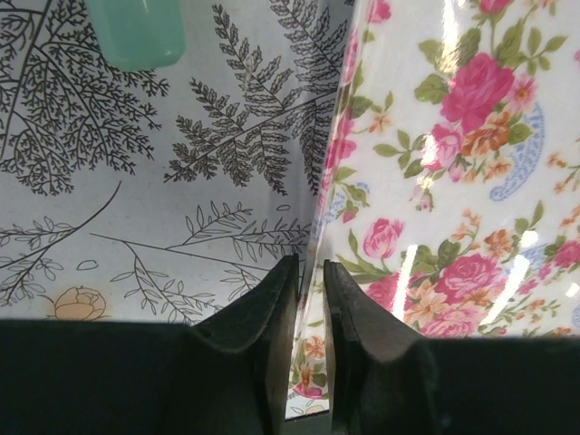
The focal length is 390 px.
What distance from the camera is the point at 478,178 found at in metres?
0.145

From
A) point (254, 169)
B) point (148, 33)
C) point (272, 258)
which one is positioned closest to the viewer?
point (148, 33)

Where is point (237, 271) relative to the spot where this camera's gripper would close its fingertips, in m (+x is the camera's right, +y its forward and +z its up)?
(-0.028, 0.005, -0.001)

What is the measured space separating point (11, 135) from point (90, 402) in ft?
0.364

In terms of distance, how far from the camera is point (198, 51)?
111 millimetres

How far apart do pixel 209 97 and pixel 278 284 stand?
0.194ft

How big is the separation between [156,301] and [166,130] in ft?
0.226

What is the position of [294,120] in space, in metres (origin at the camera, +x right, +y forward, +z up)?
(0.002, 0.127, 0.031)

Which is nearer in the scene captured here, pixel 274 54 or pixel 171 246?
pixel 274 54

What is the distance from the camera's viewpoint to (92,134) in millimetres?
118

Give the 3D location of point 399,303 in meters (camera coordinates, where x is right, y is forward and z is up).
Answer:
(0.050, 0.175, -0.039)

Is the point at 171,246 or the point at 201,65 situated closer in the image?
the point at 201,65

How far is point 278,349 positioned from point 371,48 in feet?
0.294

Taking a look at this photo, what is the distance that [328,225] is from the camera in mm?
146

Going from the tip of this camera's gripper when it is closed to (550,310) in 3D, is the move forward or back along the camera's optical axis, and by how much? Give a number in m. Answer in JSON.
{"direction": "forward", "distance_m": 0.049}

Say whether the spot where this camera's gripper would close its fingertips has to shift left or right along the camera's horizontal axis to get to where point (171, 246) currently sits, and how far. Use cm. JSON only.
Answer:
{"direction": "left", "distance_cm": 5.0}

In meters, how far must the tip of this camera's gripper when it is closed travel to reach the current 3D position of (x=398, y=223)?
0.039

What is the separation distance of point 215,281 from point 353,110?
8.3cm

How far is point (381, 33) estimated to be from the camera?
4.47 inches

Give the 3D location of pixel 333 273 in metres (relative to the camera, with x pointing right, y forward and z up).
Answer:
(0.014, 0.122, -0.018)

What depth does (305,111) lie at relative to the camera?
0.126 metres

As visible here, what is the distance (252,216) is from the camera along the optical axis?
14.2 centimetres

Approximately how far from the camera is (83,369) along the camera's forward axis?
0.033m

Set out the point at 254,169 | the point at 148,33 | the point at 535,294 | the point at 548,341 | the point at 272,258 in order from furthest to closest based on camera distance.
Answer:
the point at 535,294
the point at 272,258
the point at 254,169
the point at 148,33
the point at 548,341

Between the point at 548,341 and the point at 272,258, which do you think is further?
the point at 272,258

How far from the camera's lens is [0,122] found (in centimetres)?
11.2

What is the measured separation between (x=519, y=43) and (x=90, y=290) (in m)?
0.170
